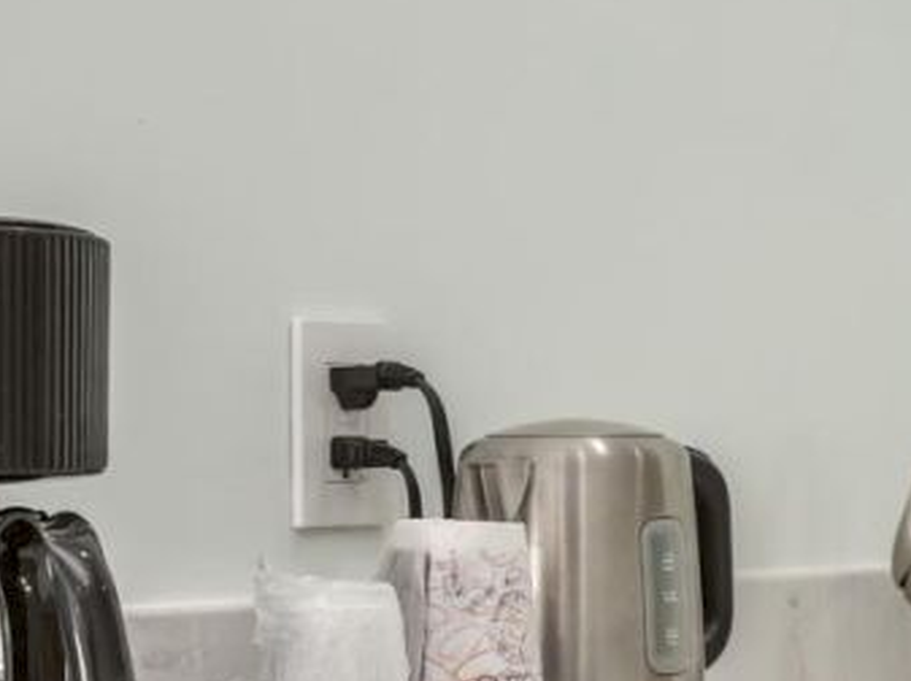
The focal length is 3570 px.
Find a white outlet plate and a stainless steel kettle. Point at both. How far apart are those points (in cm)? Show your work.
White outlet plate: at (333, 420), depth ≈ 196.1 cm
Stainless steel kettle: at (617, 571), depth ≈ 183.1 cm
Offset in the image plane ≈ 16.9 cm
Depth offset = 196.1 - 183.1 = 13.0 cm
Distance = √(offset in the image plane² + depth offset²) = √(16.9² + 13.0²) = 21.3 cm
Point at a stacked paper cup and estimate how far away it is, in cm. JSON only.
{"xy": [474, 679], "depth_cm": 168.9}
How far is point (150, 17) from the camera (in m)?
1.868
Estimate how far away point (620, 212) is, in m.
2.179
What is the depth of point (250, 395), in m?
1.922
